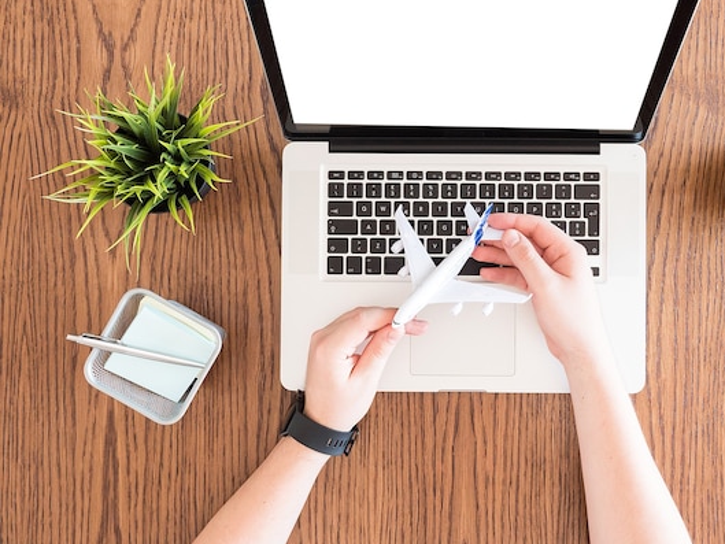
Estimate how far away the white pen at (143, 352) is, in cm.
71.8
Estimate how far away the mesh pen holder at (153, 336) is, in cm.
74.6
